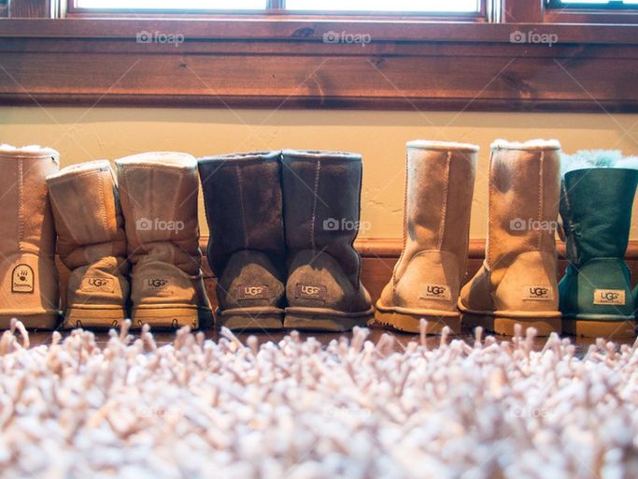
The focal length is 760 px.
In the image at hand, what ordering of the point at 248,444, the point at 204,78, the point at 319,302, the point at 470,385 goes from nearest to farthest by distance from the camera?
the point at 248,444
the point at 470,385
the point at 319,302
the point at 204,78

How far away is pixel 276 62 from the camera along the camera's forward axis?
4.93 ft

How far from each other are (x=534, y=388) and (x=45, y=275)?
0.91m

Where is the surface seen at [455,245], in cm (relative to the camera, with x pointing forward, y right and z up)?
(126, 23, -1)

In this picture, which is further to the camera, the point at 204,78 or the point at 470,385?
the point at 204,78

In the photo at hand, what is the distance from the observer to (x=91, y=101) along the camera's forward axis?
4.94 ft

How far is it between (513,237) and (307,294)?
0.35 m

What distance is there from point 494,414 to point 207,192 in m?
0.86

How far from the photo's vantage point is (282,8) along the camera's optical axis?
1.58 meters

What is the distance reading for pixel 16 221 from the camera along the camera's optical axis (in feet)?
4.14

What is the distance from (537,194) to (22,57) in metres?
1.02

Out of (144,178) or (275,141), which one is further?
(275,141)

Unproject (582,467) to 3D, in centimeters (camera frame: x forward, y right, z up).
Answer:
(41, 14, -12)

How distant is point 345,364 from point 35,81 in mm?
1088

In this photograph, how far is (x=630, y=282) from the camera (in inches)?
52.9

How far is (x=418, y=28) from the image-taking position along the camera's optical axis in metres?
1.49

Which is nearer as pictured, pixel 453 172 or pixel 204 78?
pixel 453 172

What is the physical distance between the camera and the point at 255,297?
3.96 feet

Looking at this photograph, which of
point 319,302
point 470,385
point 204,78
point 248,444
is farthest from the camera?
point 204,78

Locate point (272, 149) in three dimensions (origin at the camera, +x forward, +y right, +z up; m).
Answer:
(1.50, -0.09, 0.18)

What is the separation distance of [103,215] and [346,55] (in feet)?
1.88

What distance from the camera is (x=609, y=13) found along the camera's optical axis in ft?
5.10

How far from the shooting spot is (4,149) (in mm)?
1265
